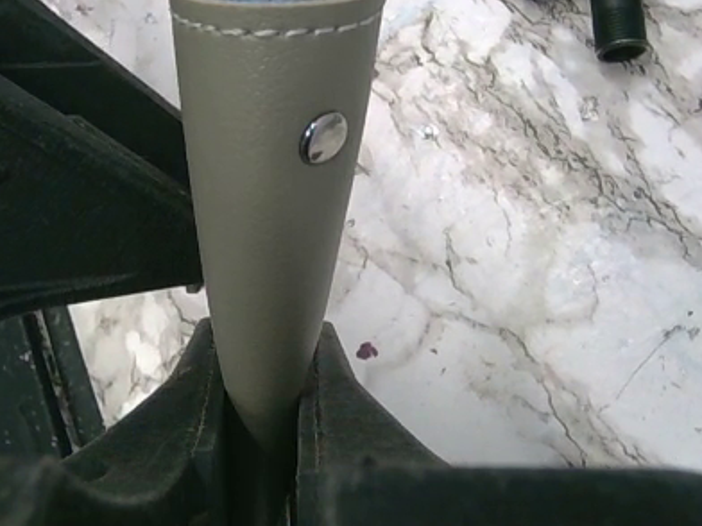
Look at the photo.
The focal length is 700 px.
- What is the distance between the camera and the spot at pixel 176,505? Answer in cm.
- Roughly 6.2 centimetres.
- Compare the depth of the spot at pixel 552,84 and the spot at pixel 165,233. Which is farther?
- The spot at pixel 552,84.
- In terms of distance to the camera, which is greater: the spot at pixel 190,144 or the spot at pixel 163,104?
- The spot at pixel 163,104.
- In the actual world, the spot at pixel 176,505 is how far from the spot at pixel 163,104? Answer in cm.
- Roughly 9.4 centimetres.
